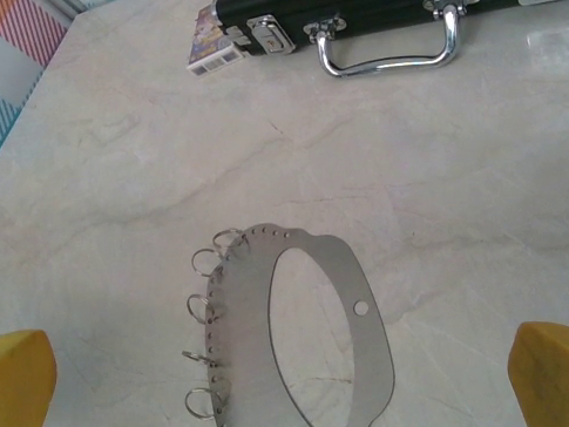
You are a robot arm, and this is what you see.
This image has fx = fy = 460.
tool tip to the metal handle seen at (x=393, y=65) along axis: 258 mm.
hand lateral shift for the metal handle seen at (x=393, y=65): 82 mm right.
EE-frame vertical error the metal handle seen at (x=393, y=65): 2 mm up.
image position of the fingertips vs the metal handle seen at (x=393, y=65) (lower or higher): Lower.
